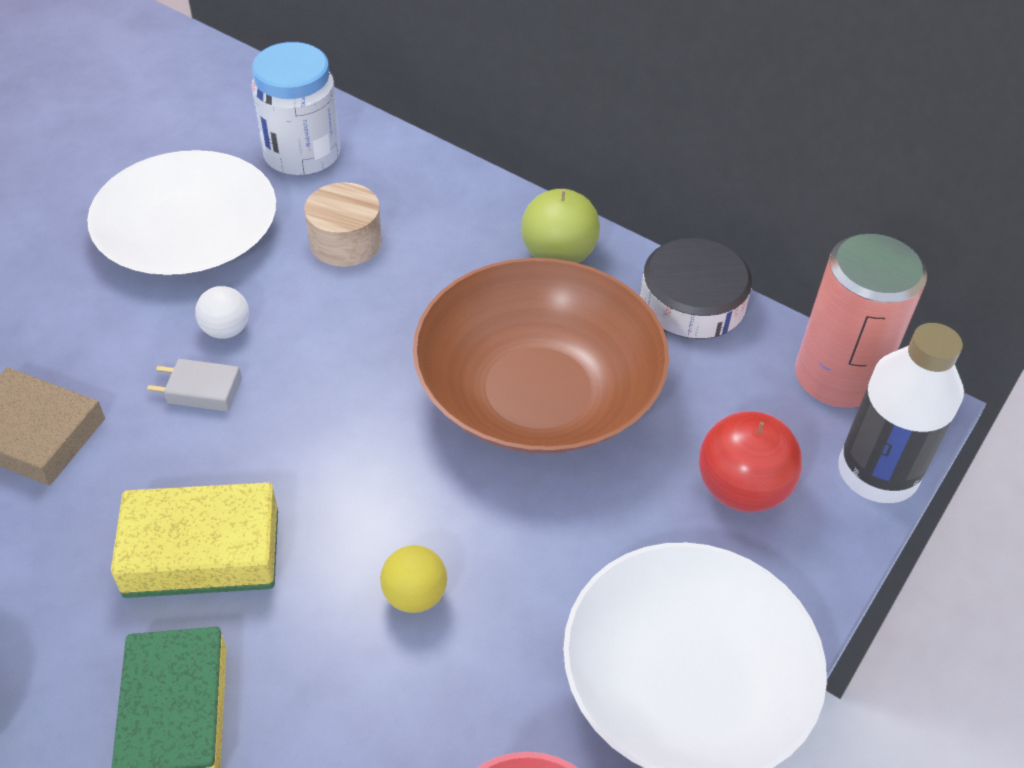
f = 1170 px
Question: What's the camera's distance to the bowl at (540, 355)? Answer in centimeters. Round it. Leave out the unit.
Answer: 90

Question: What's the camera's distance to the can at (858, 316)? Answer in centimeters. Round it. Leave out the unit.
Answer: 80

Question: What's the camera's distance to the ball at (222, 312)? Answer in centimeters. Round it. Leave out the unit.
Answer: 88

Question: What's the camera's distance to point (630, 306)? Answer in centimeters. Round it. Leave out the unit.
Answer: 88

Question: What's the camera's distance to point (830, 684)? Answer in centimeters. Round it. Leave out the unit.
Answer: 156

Question: What's the camera's distance to point (409, 332)? Answer in centimeters. Round it. Leave out the unit.
Answer: 91

